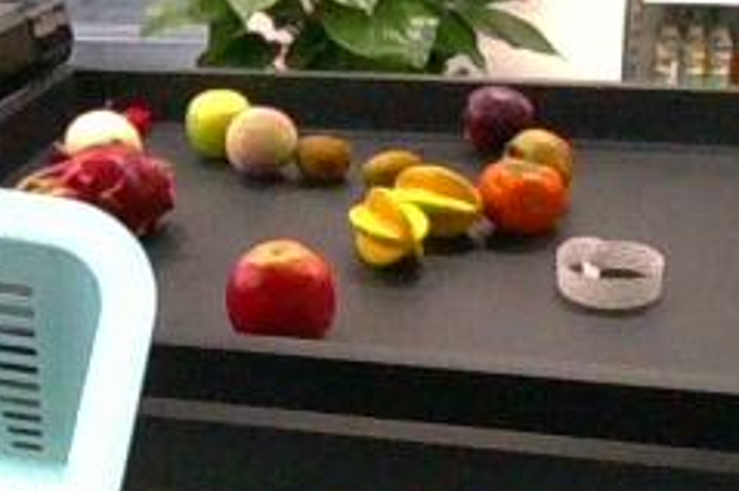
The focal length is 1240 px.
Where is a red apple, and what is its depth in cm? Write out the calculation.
Pixel: (282, 291)
Opposite edges: (227, 288), (335, 288)
Size in pixels = 335 - 227 = 108 px
Actual size ≈ 9.3 cm
Distance = focal length · actual size / size in pixels = 1240 · 9.3 / 108 = 106.8 cm
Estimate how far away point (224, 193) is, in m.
1.41
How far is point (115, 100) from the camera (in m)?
1.64
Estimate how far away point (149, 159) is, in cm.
128.2
